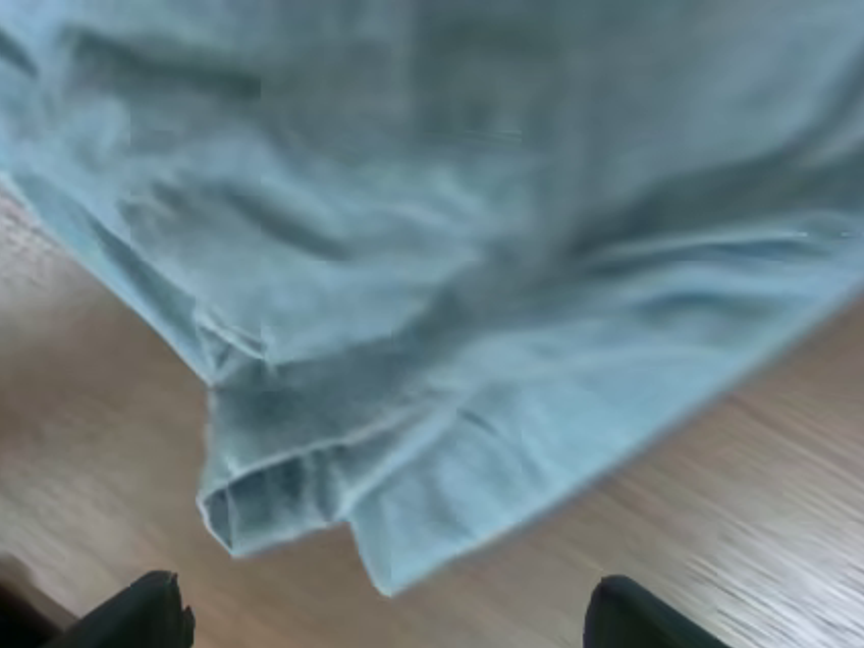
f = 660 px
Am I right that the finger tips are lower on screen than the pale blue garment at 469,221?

yes

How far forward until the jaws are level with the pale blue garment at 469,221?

6.3 centimeters

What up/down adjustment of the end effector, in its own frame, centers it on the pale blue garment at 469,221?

4.2 centimeters up

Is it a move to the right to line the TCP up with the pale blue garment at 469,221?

yes

